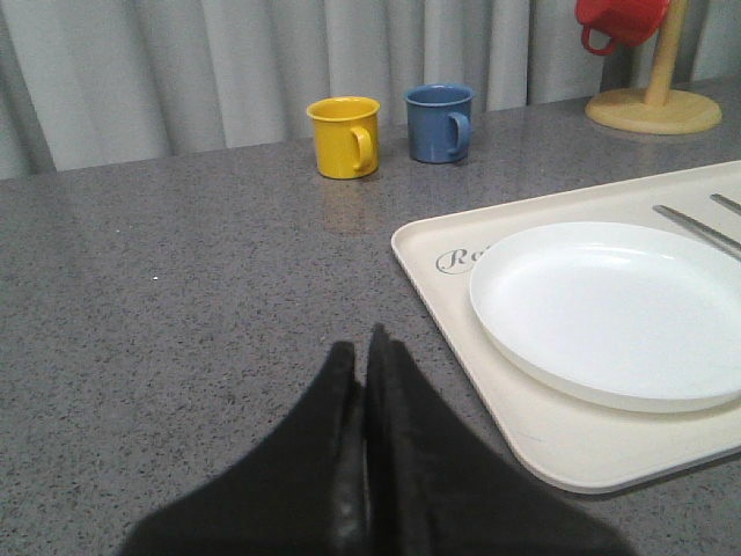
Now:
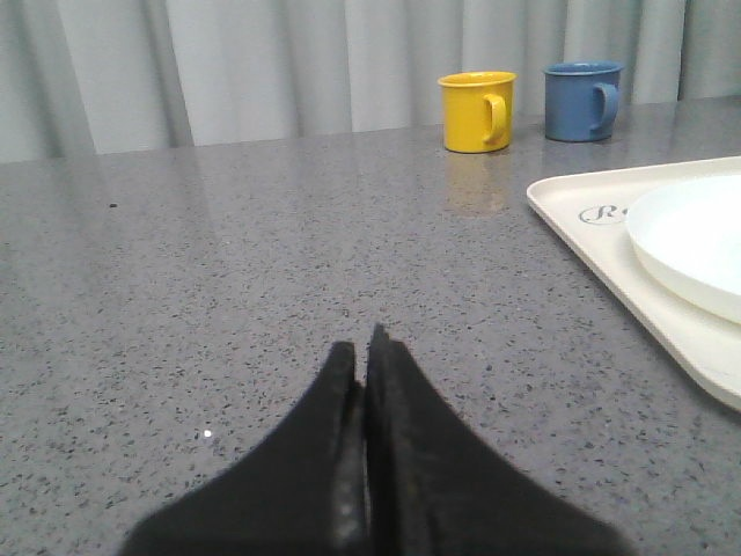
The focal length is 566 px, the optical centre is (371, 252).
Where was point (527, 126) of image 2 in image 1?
[396, 141]
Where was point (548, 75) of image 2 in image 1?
[408, 104]
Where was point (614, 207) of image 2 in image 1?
[465, 252]
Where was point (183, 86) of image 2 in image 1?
[38, 112]
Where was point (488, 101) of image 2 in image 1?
[354, 134]
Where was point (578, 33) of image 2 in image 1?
[436, 48]
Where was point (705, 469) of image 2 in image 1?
hidden
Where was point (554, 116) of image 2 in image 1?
[416, 139]
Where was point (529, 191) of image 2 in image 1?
[393, 240]
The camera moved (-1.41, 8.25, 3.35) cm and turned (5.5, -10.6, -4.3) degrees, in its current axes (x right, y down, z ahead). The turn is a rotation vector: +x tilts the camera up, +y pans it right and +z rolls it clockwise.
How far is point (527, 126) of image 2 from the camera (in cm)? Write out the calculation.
Match in image 1: (396, 141)
Lens distortion: small
Corrected for the turn = (396, 141) rotated by (-5.5, 10.6, 4.3) degrees = (508, 201)
Shift in y = 201 - 126 = 75 px
Pixels from centre = 201 - 252 = -51 px
Depth = (focal length * move down - pixels from centre * move ahead) / shift = (566 * 8.25 - (-51) * 3.35) / 75 = (4669.5 - (-170.85)) / 75 = 4840.35 / 75 = 64.5 cm
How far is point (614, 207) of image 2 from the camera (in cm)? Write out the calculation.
Match in image 1: (465, 252)
Lens distortion: small
Corrected for the turn = (465, 252) rotated by (-5.5, 10.6, 4.3) degrees = (576, 320)
Shift in y = 320 - 207 = 113 px
Pixels from centre = 320 - 252 = 68 px
Depth = (focal length * move down - pixels from centre * move ahead) / shift = (566 * 8.25 - 68 * 3.35) / 113 = (4669.5 - 227.8) / 113 = 4441.7 / 113 = 39.3 cm
